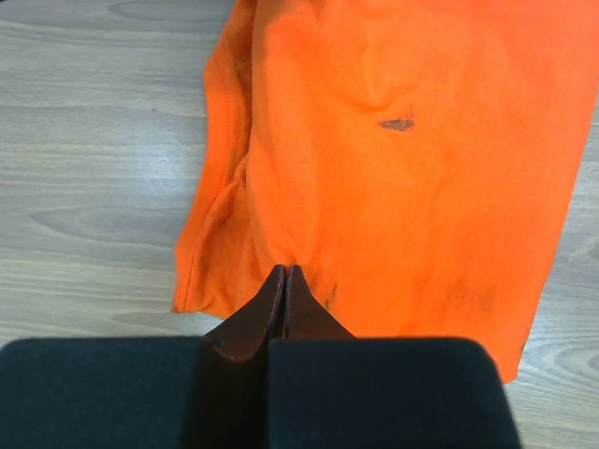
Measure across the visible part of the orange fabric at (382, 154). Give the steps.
Physical span ~ 21.9 cm
Edge pixels: (209, 117), (569, 195)
Apparent span = sqrt((569 - 209)**2 + (195 - 117)**2) = 368 px
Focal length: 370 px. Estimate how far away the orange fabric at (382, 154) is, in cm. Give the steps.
Depth = focal length * physical span / apparent span = 370 * 21.9 / 368 = 22.0 cm
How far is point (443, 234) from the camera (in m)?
0.215
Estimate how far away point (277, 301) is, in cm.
10.5
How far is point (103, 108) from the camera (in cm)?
25.4
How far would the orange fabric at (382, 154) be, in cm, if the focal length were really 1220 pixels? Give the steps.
Depth = focal length * physical span / apparent span = 1220 * 21.9 / 368 = 72.6 cm
